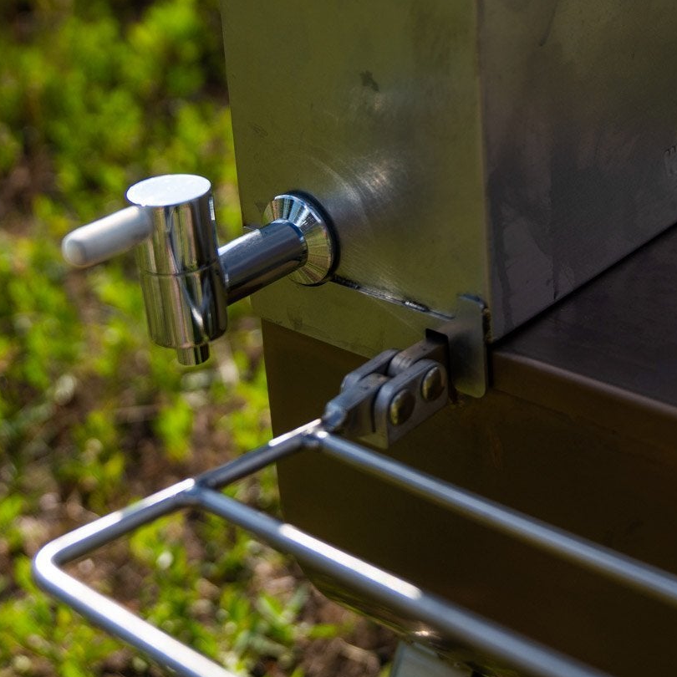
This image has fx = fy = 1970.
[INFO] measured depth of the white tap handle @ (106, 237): 57 centimeters
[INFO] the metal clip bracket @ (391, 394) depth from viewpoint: 62 centimeters
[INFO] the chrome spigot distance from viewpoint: 62 centimeters
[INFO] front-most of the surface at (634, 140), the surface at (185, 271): the surface at (185, 271)
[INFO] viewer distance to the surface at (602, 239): 70 centimeters
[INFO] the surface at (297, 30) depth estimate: 67 centimeters
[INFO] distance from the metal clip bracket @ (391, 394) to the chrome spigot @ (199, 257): 7 centimeters
